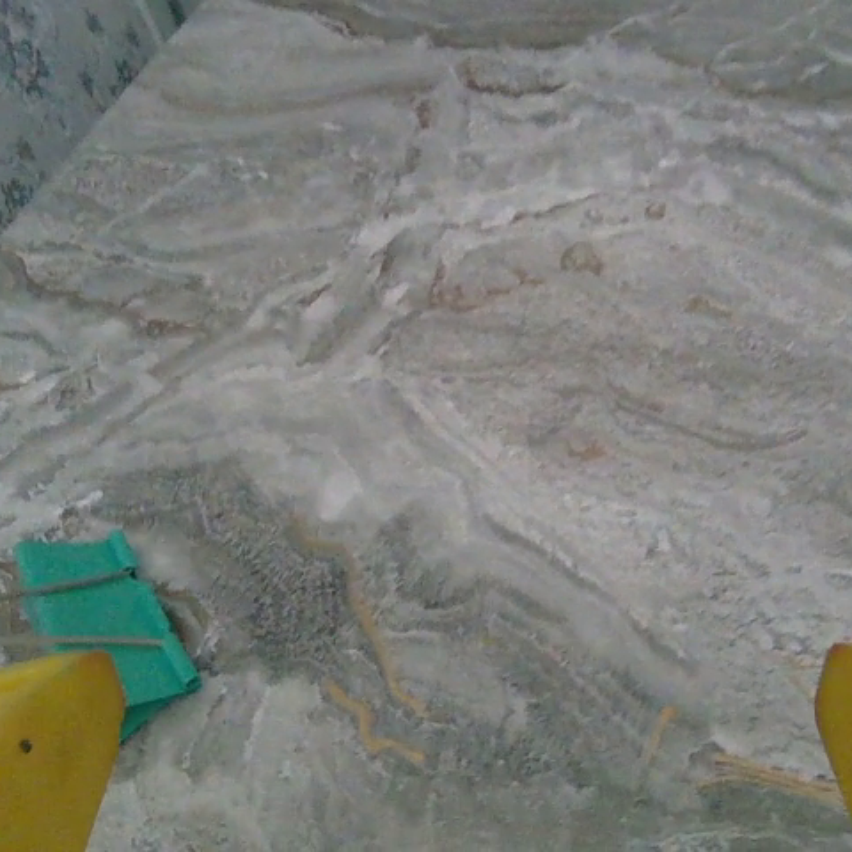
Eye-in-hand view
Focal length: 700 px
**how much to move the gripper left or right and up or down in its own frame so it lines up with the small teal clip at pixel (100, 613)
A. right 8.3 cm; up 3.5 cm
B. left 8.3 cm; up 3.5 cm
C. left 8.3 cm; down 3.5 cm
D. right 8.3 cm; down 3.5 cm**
C

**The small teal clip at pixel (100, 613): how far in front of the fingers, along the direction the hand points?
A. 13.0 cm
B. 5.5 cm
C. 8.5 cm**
B

